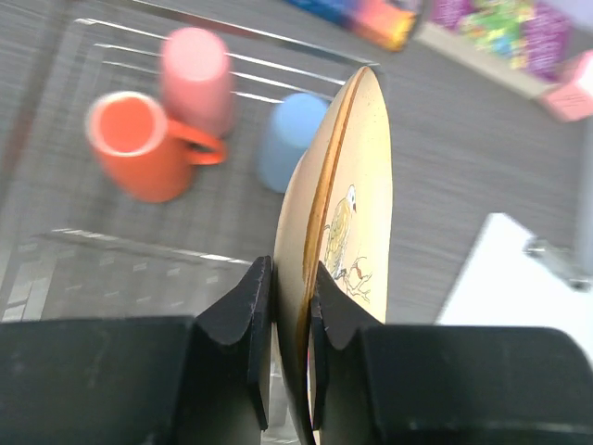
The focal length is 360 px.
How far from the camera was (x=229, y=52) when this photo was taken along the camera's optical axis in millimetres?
452

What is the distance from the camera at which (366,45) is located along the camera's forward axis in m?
0.487

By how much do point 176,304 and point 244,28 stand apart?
0.350 meters

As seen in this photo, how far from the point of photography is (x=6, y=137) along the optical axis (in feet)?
1.288

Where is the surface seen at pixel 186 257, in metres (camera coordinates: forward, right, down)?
(0.405, -0.124, 0.039)

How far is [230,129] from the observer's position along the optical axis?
1.374ft

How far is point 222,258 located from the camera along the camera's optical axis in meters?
0.411

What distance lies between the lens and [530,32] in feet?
1.657

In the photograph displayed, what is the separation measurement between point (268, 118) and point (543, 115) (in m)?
0.398

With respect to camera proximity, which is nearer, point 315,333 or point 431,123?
point 315,333

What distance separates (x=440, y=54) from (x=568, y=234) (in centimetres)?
30.5

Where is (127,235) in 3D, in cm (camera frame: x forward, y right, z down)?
(39.8, -18.8, 1.4)

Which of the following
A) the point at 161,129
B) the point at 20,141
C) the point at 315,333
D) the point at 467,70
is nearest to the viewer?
the point at 315,333

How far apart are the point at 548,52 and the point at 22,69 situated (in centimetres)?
67.3

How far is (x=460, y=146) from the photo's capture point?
0.487 m

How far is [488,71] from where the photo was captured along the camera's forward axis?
0.508m

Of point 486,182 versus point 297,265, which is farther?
point 486,182

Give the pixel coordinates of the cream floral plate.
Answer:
[350, 209]
